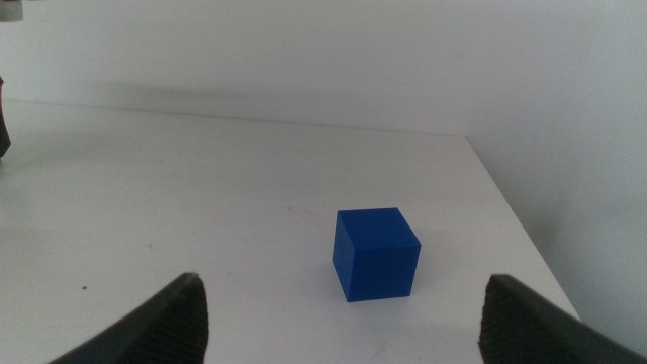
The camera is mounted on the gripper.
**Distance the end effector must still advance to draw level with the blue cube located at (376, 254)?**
18.7 cm in the pointing direction.

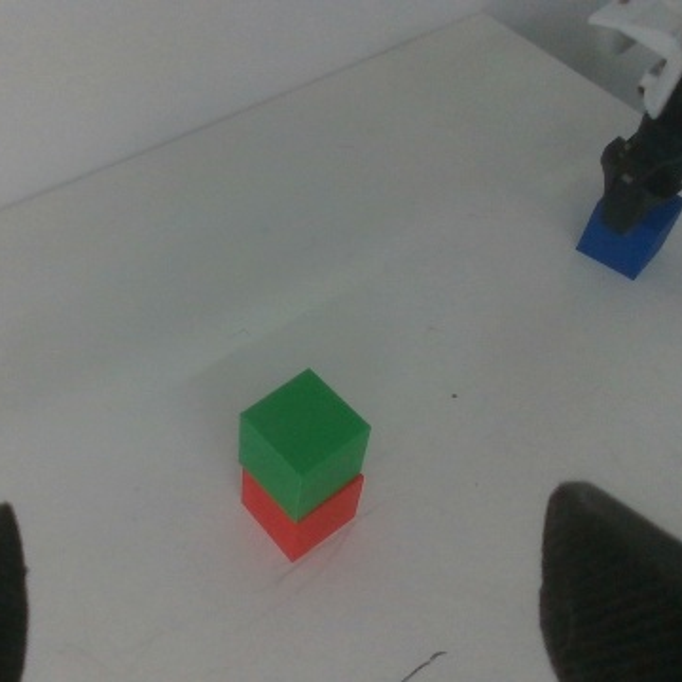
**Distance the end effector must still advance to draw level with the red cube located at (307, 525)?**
31.7 cm in the pointing direction.

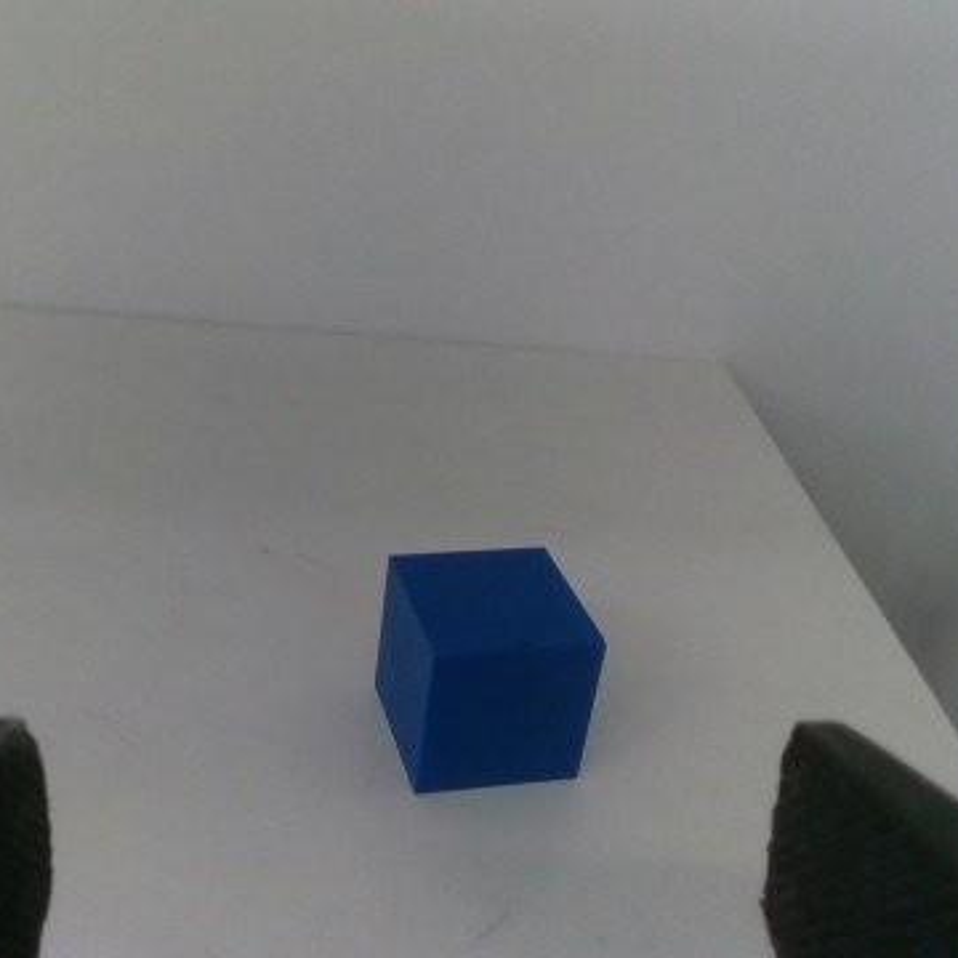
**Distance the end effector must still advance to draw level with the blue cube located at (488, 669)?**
19.1 cm in the pointing direction.

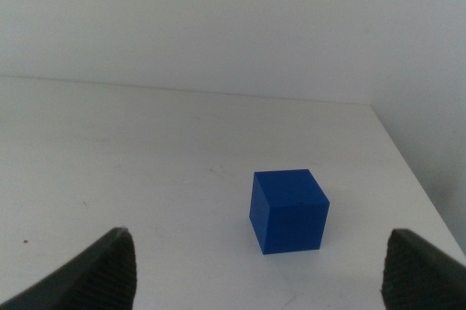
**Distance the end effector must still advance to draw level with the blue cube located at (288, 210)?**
18.8 cm in the pointing direction.

